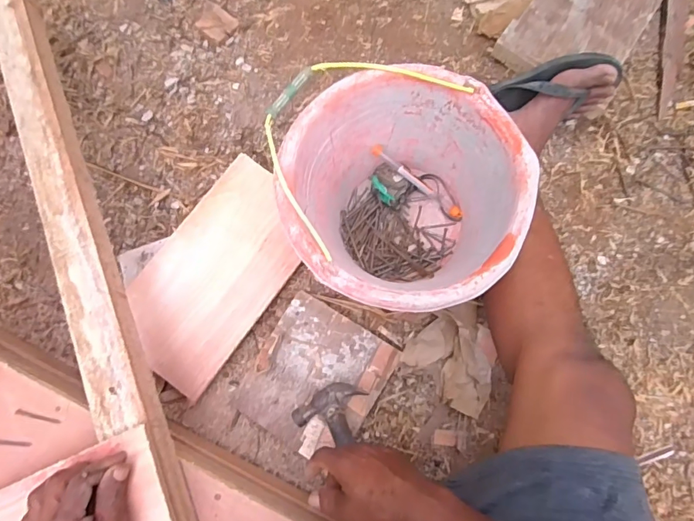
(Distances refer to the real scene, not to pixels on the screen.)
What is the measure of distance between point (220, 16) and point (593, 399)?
33.71 inches

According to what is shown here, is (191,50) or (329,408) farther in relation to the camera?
(191,50)

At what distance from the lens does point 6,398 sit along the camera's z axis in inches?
21.00

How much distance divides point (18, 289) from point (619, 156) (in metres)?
0.994

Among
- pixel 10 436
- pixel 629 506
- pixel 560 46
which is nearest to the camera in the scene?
pixel 629 506

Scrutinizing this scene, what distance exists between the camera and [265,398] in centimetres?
65.0

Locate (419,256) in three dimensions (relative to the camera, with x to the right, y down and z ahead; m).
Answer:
(0.111, -0.006, 0.691)

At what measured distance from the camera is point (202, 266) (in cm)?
67.4

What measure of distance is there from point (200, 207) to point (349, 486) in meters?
0.463

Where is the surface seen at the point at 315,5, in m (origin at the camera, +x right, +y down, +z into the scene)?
(-0.058, -0.475, 0.843)

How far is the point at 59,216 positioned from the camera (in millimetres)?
566

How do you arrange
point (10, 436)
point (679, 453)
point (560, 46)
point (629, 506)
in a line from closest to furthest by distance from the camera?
point (629, 506) → point (10, 436) → point (679, 453) → point (560, 46)

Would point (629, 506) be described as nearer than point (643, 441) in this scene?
Yes

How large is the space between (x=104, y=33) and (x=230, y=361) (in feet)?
2.126

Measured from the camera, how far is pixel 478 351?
0.659 m

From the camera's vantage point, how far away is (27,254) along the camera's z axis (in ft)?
2.356

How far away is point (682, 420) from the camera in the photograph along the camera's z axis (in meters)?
0.649

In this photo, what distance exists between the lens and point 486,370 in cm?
65.7

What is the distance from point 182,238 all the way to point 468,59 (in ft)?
1.929

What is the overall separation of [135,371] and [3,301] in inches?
14.35

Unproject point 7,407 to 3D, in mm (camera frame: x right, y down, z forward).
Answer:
(-399, 173, 532)

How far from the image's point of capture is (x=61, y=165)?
1.924 feet

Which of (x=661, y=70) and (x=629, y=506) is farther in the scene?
(x=661, y=70)
